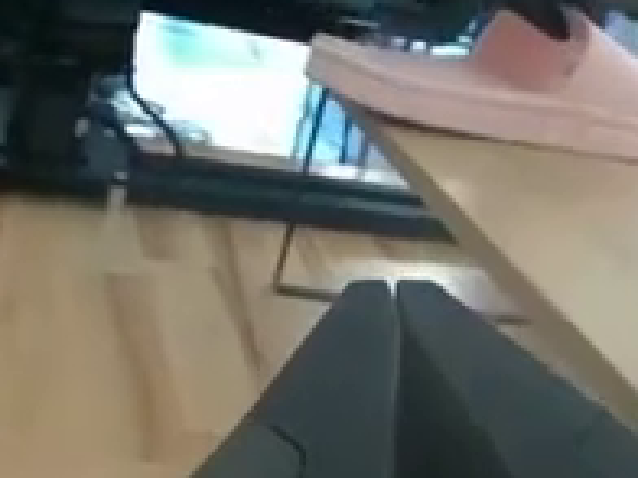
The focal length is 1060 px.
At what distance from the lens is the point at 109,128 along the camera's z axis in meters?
0.826

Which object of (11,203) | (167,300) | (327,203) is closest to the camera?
(167,300)

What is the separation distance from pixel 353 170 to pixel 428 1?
39.1 centimetres

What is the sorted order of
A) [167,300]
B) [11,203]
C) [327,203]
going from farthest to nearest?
[327,203], [11,203], [167,300]

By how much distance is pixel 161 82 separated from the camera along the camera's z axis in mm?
996

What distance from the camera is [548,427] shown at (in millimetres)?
74

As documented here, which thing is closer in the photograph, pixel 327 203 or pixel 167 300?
pixel 167 300

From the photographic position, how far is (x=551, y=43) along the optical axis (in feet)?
1.825

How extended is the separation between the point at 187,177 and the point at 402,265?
0.176m

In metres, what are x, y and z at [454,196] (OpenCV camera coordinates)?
(0.055, -0.018, 0.429)

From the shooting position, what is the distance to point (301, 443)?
7.1cm

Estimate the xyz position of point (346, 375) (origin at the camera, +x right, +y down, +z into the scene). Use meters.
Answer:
(0.002, 0.010, 0.082)

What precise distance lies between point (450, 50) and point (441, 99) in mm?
55

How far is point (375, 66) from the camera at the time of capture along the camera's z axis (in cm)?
52.7

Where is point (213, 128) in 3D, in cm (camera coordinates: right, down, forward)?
(-9.3, -9.8, 91.2)

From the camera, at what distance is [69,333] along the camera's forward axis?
0.565 m

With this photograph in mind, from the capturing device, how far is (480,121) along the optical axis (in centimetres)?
52.6

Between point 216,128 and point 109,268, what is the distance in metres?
0.283

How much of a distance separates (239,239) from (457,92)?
0.286 metres

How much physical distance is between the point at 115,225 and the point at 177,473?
293 mm

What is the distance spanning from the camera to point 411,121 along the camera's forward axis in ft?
1.707

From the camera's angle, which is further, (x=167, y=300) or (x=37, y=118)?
(x=37, y=118)
